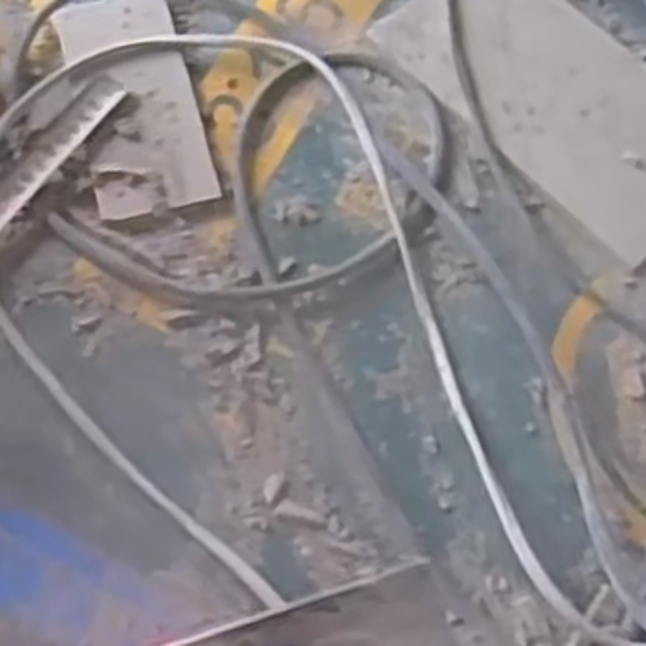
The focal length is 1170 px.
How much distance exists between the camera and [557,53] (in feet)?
2.24

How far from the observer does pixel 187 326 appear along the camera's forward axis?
616mm

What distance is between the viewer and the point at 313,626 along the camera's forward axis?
285 mm

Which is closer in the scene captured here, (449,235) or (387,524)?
(387,524)

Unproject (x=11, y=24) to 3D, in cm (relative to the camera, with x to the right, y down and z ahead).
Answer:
(-18.8, -18.0, 68.2)

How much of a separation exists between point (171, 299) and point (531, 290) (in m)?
0.19

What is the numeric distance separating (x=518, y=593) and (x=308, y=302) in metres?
0.18

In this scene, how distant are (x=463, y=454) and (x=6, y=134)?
30.5cm

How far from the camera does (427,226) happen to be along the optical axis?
644 mm

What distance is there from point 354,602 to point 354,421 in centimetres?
30.8

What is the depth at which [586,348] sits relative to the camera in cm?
62.2

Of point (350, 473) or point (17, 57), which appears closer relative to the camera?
point (350, 473)

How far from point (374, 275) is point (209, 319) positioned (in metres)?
0.09

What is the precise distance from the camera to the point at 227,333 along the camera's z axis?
0.61 metres

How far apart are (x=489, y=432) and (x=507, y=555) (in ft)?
0.19

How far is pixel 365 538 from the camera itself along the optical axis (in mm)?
578

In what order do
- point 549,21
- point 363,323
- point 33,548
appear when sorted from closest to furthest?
point 33,548 < point 363,323 < point 549,21

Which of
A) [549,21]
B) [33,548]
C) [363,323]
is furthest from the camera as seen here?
[549,21]

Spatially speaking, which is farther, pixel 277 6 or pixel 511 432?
pixel 277 6

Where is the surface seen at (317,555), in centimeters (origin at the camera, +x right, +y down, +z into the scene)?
(-0.3, 10.9, 57.2)

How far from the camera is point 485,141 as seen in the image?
0.66 m

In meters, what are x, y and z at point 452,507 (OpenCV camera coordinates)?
(0.062, 0.089, 0.589)

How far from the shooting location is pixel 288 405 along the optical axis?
0.60 metres
